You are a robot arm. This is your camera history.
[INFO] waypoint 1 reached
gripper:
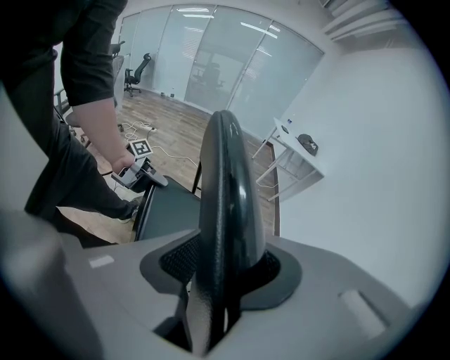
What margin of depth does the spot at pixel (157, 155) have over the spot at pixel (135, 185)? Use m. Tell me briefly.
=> 0.90 m behind.
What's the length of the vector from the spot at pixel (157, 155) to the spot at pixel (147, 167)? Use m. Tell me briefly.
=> Around 1.10 m.
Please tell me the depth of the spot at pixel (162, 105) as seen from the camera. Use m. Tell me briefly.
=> 2.01 m, roughly.
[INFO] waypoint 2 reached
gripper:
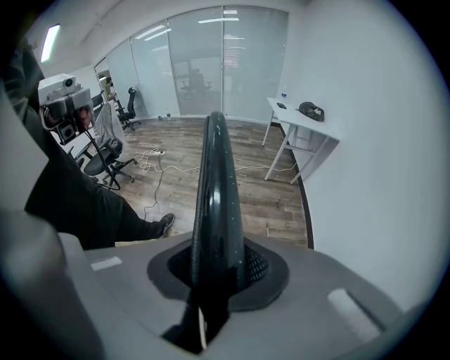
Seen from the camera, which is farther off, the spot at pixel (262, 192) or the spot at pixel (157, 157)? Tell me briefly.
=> the spot at pixel (157, 157)
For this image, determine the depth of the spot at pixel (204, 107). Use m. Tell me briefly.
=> 2.35 m or so.
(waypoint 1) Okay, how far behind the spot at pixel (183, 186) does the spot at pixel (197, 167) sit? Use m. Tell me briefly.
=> Around 0.21 m deeper.
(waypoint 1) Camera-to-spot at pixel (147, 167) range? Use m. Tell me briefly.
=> Depth: 0.32 m.
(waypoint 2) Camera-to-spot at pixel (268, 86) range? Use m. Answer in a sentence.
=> The spot at pixel (268, 86) sits about 1.70 m away.
